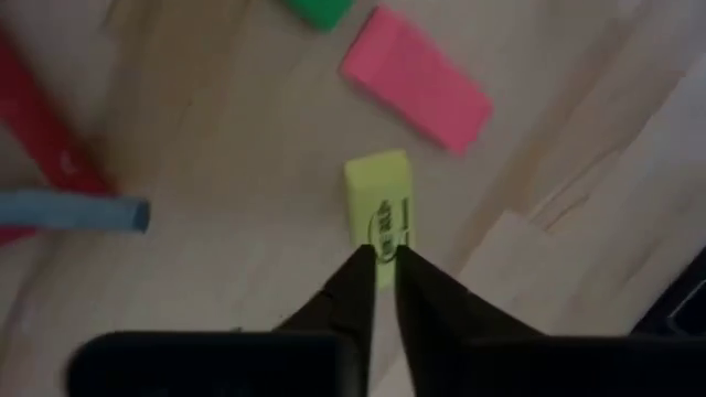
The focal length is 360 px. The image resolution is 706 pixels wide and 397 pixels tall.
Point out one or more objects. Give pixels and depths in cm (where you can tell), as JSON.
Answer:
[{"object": "pink eraser", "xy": [417, 94], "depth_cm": 10.7}, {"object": "yellow-green eraser", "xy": [378, 204], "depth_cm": 12.1}, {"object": "green eraser", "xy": [320, 11]}]

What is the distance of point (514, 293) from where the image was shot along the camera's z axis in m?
0.181

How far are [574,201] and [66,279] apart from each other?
0.194 metres

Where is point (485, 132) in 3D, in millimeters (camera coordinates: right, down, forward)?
(47, -25, 128)

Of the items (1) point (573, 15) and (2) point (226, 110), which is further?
(1) point (573, 15)

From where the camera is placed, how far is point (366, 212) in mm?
120

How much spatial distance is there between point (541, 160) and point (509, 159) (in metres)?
0.018

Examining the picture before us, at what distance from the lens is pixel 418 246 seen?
140 mm

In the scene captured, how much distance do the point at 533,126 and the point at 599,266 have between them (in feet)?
0.386

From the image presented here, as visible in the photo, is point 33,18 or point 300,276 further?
point 300,276

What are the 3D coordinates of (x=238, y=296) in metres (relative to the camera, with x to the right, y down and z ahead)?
(-0.038, 0.031, 0.118)

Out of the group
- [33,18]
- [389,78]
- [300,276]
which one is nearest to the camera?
[33,18]

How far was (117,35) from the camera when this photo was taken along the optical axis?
7.6 cm

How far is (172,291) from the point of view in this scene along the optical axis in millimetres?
108

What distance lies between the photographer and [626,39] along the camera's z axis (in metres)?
0.133

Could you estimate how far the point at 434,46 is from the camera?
10.2 cm

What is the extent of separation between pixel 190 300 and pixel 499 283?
136mm

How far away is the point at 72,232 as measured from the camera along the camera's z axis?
0.090m
